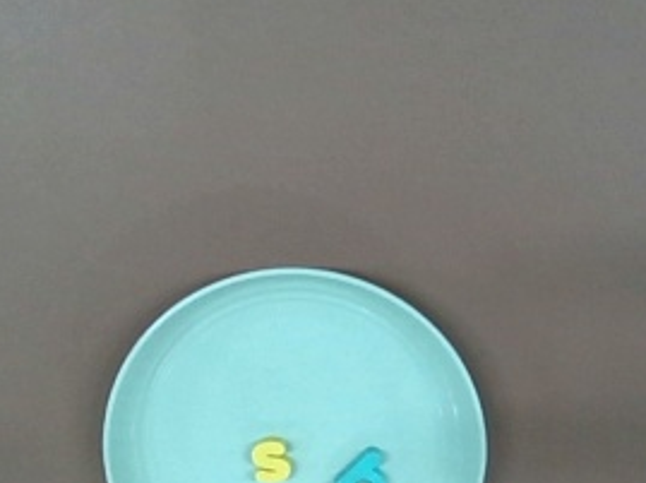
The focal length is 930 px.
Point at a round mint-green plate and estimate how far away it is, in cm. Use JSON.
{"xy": [313, 359], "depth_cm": 48.6}
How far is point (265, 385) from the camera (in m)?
0.490
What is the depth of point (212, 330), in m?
0.479
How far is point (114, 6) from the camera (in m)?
0.441
